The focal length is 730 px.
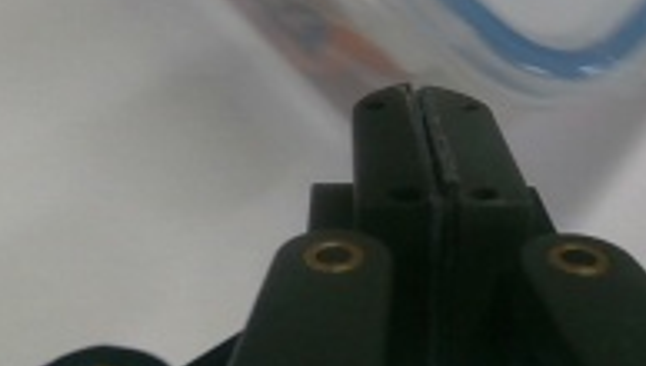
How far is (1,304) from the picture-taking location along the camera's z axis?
141 millimetres

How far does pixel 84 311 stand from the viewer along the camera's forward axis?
14.3 cm

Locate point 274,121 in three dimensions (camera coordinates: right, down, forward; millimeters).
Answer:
(-11, -14, 164)

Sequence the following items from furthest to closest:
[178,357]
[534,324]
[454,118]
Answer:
[178,357]
[454,118]
[534,324]

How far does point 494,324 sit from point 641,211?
0.362ft

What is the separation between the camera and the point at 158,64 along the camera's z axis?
16.3 centimetres

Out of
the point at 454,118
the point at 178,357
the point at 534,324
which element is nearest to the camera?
the point at 534,324

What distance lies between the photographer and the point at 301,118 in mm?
166

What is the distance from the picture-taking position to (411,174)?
0.306 feet

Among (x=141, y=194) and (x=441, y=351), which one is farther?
(x=141, y=194)

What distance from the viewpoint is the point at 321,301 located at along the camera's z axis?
7.3cm

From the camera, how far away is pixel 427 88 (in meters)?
0.13

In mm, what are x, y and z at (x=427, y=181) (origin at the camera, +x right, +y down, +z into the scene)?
(13, 0, 91)

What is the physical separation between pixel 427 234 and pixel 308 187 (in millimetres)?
76

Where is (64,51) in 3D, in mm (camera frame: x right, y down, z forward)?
(-56, -29, 159)

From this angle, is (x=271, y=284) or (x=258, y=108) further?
(x=258, y=108)

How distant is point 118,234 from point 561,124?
110 millimetres

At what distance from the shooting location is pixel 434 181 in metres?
0.09

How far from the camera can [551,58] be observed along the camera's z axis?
11.0 centimetres

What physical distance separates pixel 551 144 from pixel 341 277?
0.12m

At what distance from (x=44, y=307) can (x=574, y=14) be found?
0.15 metres
